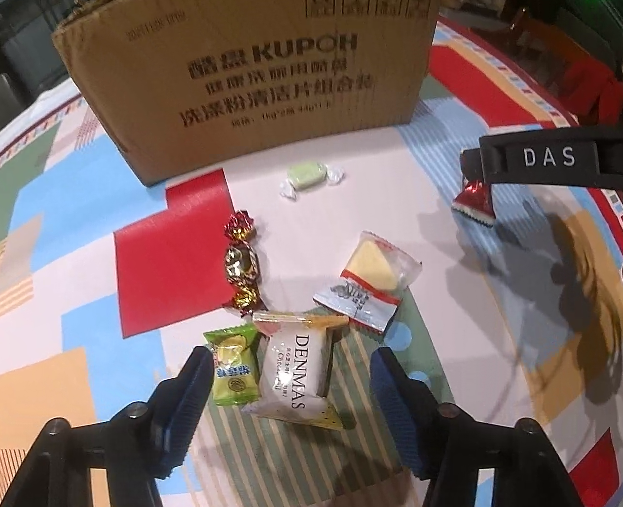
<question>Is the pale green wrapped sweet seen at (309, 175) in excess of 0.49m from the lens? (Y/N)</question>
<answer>N</answer>
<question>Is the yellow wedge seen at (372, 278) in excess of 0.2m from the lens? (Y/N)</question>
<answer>N</answer>
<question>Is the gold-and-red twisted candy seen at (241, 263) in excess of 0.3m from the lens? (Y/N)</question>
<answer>N</answer>
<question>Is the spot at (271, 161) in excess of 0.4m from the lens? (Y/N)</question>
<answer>N</answer>
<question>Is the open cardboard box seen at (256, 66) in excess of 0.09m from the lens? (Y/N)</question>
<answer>Y</answer>
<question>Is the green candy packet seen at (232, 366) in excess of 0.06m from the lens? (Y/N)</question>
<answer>Y</answer>
